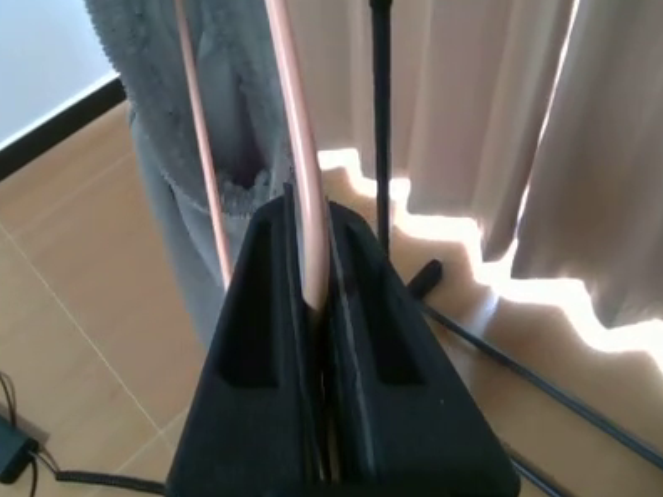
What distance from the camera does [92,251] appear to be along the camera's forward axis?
1.348 metres

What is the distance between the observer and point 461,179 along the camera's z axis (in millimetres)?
1099

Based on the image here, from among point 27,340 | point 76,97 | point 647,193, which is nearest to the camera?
point 647,193

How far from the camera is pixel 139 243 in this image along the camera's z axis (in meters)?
1.340

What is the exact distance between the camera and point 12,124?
1.624 m

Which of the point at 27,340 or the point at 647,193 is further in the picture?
the point at 27,340

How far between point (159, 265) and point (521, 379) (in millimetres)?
824

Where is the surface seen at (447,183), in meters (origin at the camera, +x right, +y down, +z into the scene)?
(0.230, -0.131, 1.127)

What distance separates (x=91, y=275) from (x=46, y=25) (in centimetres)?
83.7

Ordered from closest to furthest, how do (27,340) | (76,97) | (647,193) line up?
1. (647,193)
2. (27,340)
3. (76,97)

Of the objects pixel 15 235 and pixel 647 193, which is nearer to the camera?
pixel 647 193

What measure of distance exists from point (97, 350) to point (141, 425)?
0.221m

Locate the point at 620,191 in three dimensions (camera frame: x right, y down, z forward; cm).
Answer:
(43.5, -8.7, 87.9)

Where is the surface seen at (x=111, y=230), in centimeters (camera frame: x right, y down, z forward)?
(-58.0, -4.8, 137.9)

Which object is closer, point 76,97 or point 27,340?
point 27,340

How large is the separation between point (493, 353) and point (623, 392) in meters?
0.214

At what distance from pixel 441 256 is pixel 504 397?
31.7cm

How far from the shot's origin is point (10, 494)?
40.20 inches

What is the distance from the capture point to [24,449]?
1.030 m

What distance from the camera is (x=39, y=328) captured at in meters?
1.240

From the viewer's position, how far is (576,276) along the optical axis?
107.0 cm

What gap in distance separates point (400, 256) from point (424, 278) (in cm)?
8.9

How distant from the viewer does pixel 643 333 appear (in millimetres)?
1036
